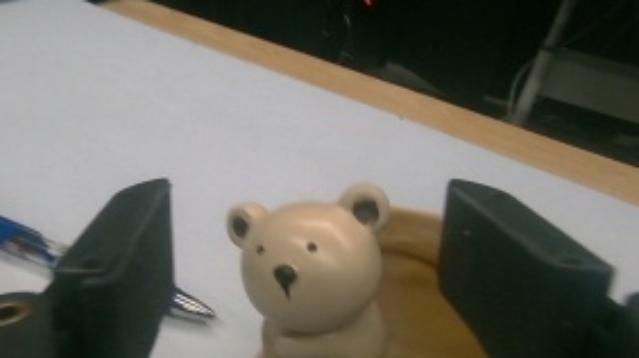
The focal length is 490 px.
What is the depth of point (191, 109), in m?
0.34
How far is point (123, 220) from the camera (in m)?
0.08
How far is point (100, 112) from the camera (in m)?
0.33
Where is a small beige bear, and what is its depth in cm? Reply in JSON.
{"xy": [307, 243], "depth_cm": 8.9}
